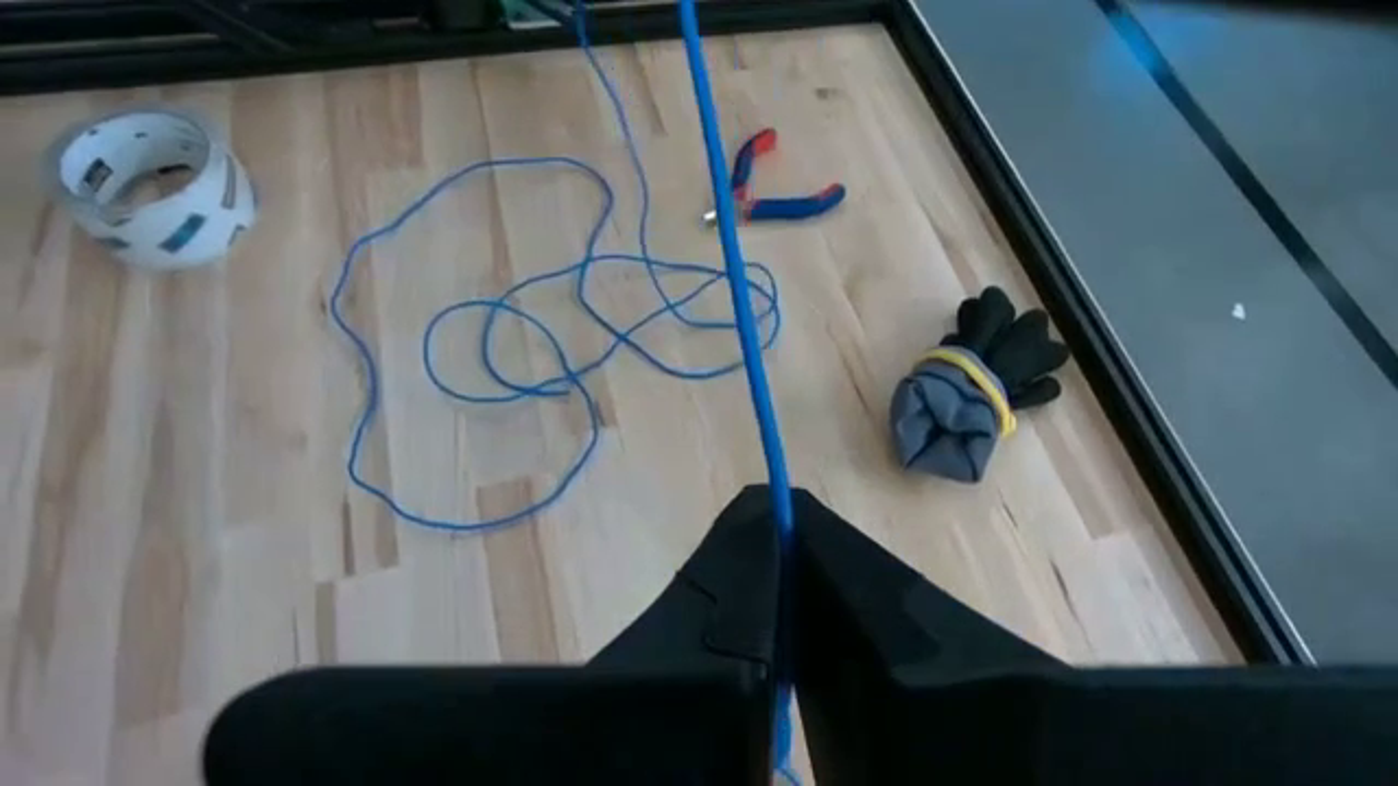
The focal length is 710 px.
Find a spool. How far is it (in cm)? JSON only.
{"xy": [147, 143], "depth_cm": 44.5}
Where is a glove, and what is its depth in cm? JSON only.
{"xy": [977, 380], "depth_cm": 41.7}
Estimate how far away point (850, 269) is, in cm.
50.0
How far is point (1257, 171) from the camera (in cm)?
181.5
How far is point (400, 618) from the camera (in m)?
0.36
